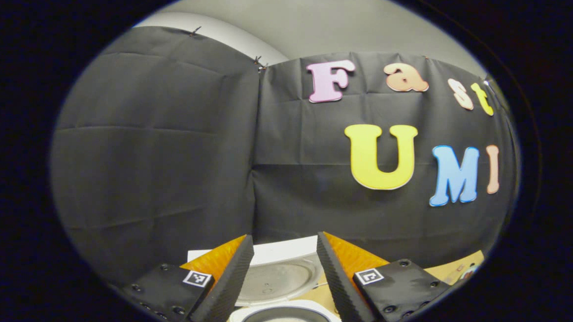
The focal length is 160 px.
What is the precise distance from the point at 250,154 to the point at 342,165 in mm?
523

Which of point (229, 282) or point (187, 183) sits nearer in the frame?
point (229, 282)

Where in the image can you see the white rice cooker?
(284,320)

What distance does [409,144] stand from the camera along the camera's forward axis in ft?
1.88

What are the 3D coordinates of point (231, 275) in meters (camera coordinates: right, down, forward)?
(-0.036, 0.085, 0.072)

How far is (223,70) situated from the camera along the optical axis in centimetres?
75.1

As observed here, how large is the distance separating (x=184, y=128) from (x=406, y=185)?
41.44 inches

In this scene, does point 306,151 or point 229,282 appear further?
point 306,151

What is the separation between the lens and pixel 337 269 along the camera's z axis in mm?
77

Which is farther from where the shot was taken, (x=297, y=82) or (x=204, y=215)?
(x=297, y=82)

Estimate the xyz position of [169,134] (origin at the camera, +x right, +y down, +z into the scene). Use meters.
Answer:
(-0.498, -0.135, 0.527)

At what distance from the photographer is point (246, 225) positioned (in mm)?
833

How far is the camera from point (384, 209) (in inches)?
23.42

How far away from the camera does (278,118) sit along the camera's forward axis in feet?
3.00

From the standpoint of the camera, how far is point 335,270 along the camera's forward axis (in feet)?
0.25

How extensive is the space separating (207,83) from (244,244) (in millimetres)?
879

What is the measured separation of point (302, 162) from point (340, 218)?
376 mm

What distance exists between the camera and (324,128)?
2.570ft
